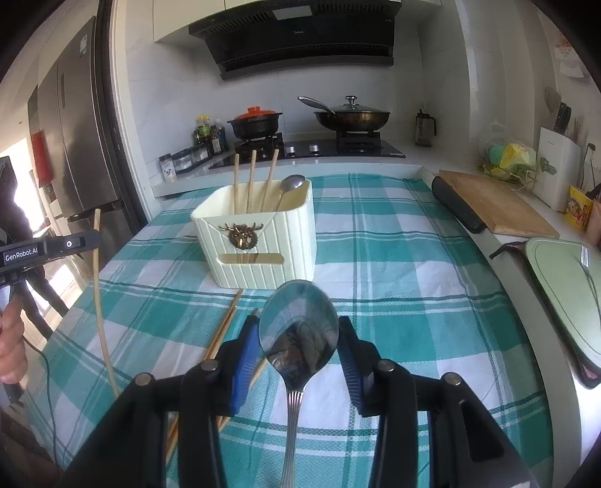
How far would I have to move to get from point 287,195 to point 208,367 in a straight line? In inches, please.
12.0 in
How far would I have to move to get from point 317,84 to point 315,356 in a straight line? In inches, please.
50.4 in
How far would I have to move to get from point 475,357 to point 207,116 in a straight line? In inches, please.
57.3 in
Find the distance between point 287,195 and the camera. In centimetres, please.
34.5 cm, roughly.
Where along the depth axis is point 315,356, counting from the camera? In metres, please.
Looks like 0.095 m.
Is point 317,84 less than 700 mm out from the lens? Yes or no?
no
